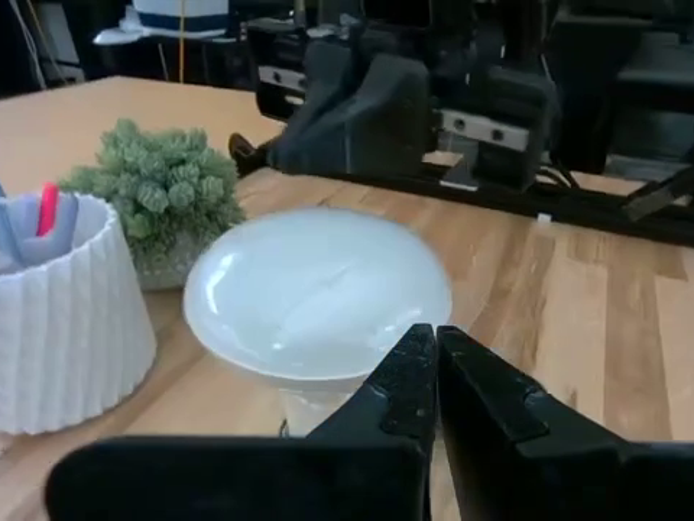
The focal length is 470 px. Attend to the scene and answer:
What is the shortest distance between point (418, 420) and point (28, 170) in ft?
2.72

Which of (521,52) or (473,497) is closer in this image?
(473,497)

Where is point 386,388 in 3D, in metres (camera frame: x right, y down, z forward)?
(0.006, 0.020, 0.072)

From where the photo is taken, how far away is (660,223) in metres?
0.52

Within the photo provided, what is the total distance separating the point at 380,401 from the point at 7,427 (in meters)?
0.33

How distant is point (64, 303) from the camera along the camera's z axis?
0.28 m

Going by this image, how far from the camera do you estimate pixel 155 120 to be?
932 millimetres

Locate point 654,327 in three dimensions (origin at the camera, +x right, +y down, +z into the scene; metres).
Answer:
(0.267, 0.059, 0.387)

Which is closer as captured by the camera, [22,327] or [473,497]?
[473,497]

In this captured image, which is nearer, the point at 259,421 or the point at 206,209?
the point at 259,421

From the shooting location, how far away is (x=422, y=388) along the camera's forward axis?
7.2 cm

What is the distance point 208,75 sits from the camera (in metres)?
2.29

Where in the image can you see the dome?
[314, 295]

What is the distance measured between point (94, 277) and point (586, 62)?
2.801 ft

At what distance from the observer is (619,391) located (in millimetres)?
329

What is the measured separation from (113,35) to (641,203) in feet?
8.30

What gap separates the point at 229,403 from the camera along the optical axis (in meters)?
0.33

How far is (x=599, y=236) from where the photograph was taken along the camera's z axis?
1.718ft
